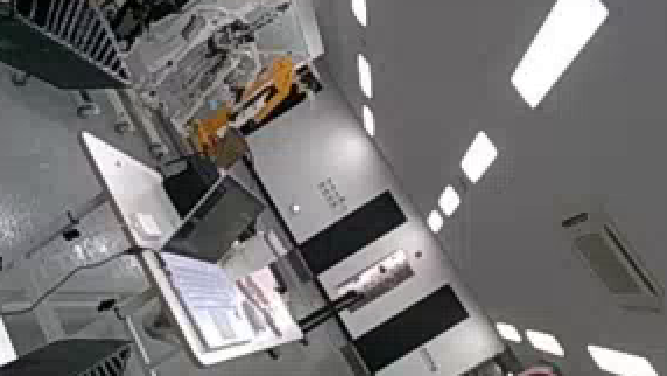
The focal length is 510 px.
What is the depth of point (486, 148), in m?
4.89
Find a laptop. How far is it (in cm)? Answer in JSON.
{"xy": [206, 234], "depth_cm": 124.7}
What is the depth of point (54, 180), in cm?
248.7
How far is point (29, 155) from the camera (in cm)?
238.2
